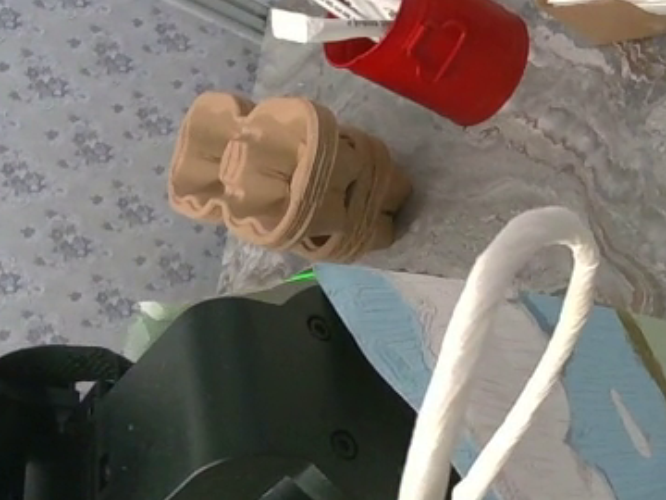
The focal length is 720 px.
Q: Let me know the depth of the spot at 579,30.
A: 17.5 inches
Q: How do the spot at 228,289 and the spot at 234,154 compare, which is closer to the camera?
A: the spot at 234,154
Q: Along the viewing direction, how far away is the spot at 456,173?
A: 21.7 inches
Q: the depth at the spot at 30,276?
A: 32.3 inches
